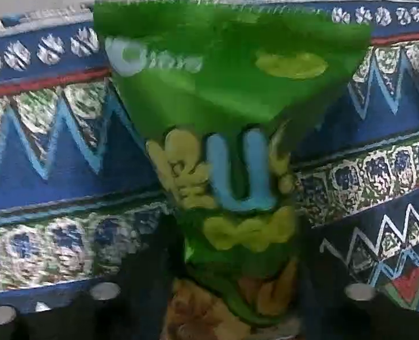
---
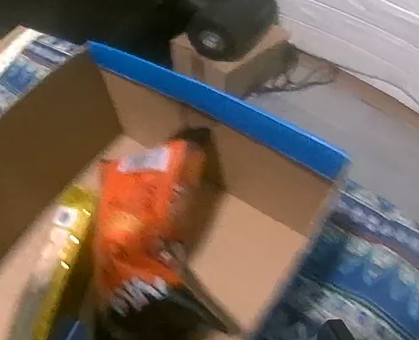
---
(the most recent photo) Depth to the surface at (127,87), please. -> 30.3 cm
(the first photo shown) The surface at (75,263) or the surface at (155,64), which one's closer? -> The surface at (155,64)
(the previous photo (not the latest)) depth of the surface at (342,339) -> 6.8 cm
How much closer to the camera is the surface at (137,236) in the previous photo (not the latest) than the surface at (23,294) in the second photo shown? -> 11.1 cm
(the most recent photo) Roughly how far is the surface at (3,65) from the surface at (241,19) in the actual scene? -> 49.8 cm
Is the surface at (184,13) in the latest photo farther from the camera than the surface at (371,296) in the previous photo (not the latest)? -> Yes
